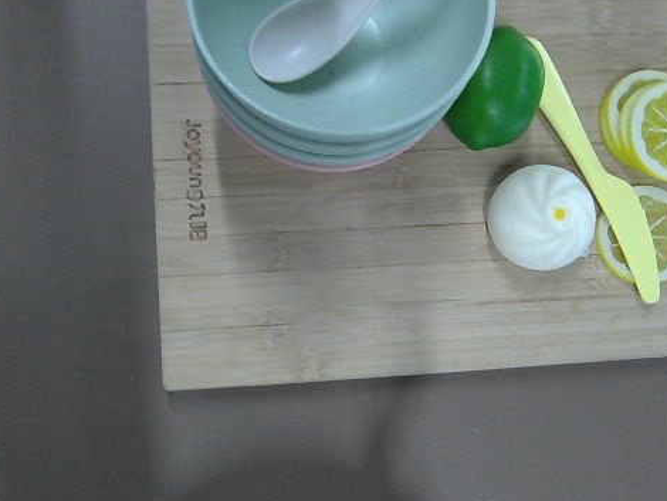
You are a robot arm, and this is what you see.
Prompt: the depth at point (244, 24)?
Options: 32 cm | 17 cm | 9 cm
Response: 32 cm

Prompt: What's the distance from my viewpoint to point (623, 166)?
Options: 257 cm | 40 cm | 75 cm | 138 cm
Response: 40 cm

Prompt: How far is point (623, 166) away from point (408, 64)?
Options: 76 cm | 7 cm | 16 cm | 35 cm
Response: 16 cm

Prompt: the depth at point (537, 50)?
Options: 9 cm | 4 cm | 36 cm | 18 cm
Response: 36 cm

